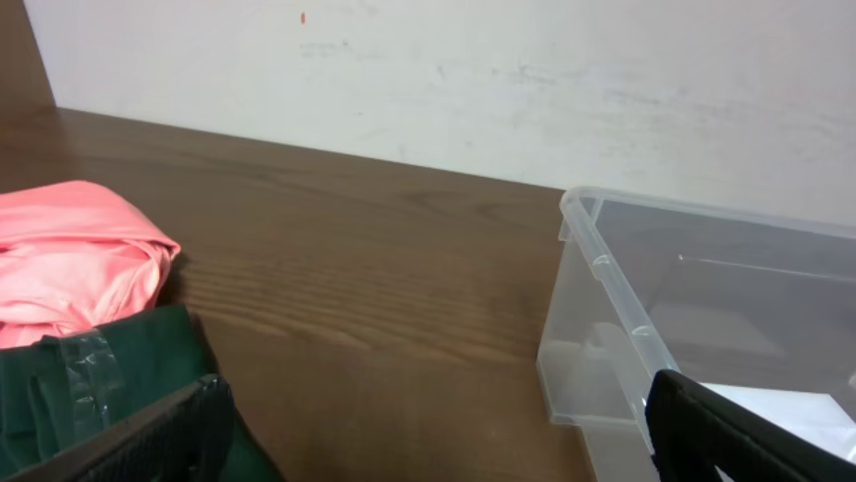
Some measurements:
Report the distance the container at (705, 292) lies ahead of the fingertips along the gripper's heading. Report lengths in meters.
About 0.204 meters

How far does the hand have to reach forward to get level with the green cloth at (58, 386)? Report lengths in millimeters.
About 79 millimeters

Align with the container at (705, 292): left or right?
Right

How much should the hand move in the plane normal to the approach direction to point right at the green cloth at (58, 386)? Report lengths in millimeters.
173 millimeters to the left, 77 millimeters down

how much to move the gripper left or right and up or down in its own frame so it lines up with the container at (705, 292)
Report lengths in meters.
0.207 meters to the right, 0.105 meters down

